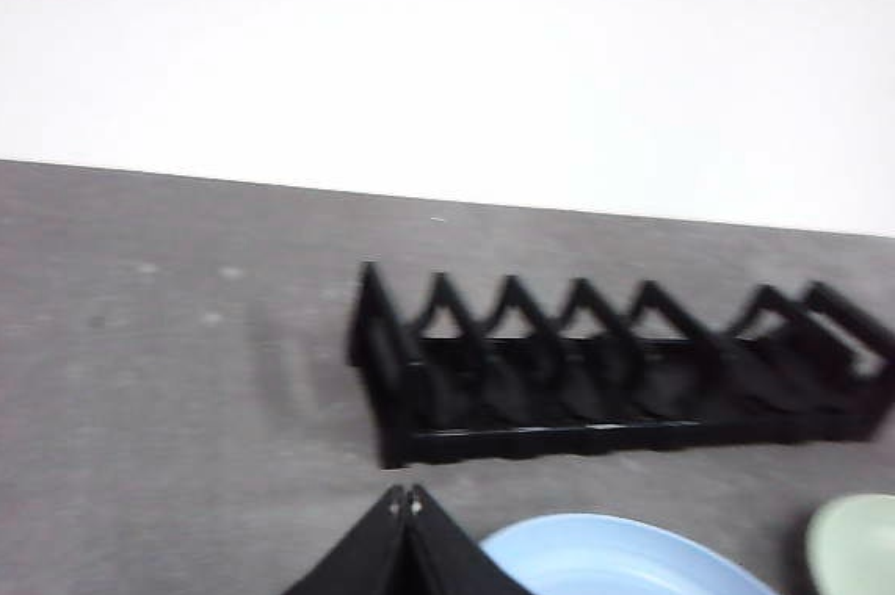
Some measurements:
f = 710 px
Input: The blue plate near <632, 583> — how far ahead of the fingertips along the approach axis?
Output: 201 millimeters
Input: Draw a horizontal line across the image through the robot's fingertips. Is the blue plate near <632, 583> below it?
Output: yes
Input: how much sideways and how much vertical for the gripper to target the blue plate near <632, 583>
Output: right by 121 millimeters, down by 171 millimeters
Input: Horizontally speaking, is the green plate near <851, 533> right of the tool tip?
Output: yes
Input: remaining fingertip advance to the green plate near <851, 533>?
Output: 261 millimeters
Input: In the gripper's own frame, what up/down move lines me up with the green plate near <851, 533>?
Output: down by 179 millimeters
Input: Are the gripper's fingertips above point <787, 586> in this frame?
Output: yes
